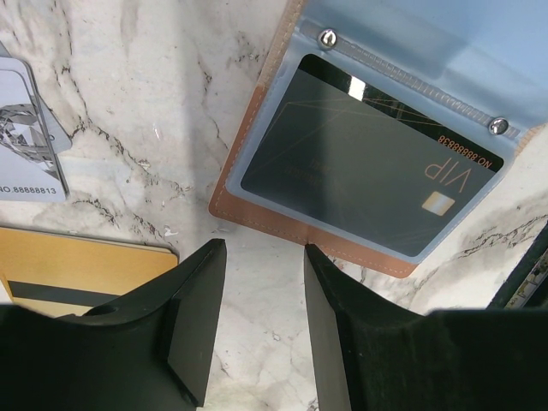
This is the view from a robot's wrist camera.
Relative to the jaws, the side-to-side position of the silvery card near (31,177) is ten centimetres to the left.
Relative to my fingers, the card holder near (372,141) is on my right.
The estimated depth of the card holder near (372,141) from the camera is twelve centimetres.
